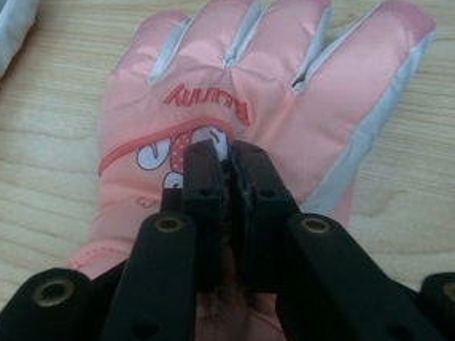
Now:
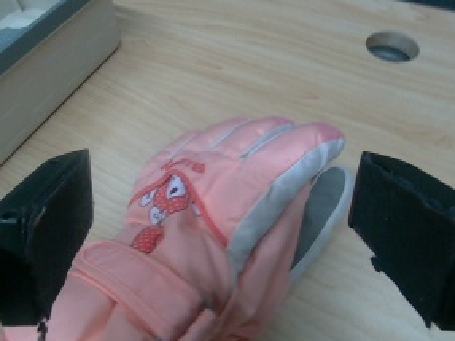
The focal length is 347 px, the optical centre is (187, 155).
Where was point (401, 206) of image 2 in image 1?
on the gripper
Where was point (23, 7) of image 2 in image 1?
out of view
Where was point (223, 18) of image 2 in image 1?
out of view
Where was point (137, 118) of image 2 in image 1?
out of view
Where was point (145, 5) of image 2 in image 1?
out of view
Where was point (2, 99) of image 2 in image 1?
out of view
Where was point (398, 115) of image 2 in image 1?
out of view
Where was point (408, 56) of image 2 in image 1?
out of view
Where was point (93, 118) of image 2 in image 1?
out of view
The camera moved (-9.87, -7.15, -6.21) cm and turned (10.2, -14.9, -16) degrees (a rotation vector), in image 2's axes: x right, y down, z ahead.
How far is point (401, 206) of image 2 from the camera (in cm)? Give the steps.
In image 1: it moves with the camera, so can't triangulate
Estimated depth ≈ 7.6 cm
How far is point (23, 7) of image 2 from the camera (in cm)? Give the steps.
In image 1: out of view, so can't triangulate
Estimated depth ≈ 44.1 cm
